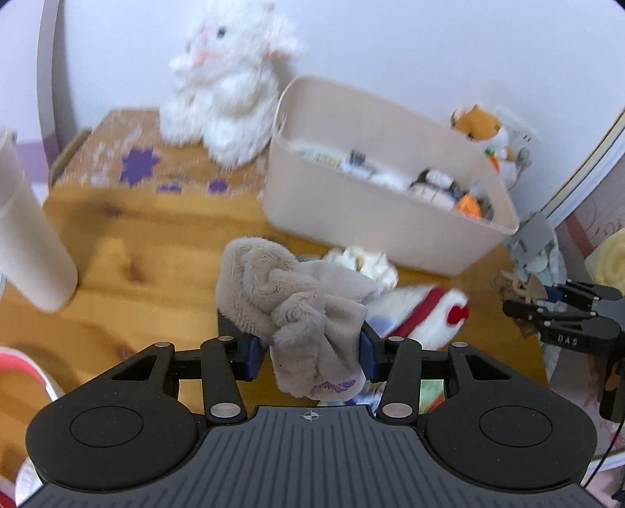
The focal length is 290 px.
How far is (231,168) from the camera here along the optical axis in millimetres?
358

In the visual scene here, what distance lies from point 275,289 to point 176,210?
0.790 feet

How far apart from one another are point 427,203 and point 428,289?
89 millimetres

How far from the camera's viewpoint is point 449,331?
9.51 inches

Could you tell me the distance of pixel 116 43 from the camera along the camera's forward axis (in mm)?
293

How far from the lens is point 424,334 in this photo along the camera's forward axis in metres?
0.24

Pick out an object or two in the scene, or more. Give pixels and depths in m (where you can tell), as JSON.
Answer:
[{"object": "white plush cat", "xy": [231, 89], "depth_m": 0.283}, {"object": "grey fluffy sock", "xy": [297, 301], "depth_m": 0.113}, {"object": "cream bottle", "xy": [27, 230]}, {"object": "wooden desk", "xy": [156, 242], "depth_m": 0.272}]

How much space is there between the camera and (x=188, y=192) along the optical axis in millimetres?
318

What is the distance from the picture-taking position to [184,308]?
24.3cm

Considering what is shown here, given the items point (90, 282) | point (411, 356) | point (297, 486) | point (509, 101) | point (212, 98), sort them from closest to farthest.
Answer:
point (297, 486)
point (411, 356)
point (90, 282)
point (212, 98)
point (509, 101)

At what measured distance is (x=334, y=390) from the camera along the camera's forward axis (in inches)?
5.22

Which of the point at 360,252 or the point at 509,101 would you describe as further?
the point at 509,101

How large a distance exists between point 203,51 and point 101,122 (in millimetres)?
240

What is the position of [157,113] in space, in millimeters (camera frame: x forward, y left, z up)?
(388, 256, 236)

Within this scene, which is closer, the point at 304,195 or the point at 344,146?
the point at 304,195

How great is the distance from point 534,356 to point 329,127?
475mm

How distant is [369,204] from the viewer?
0.25 metres

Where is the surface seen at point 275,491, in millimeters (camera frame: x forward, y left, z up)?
(38, 7, -41)
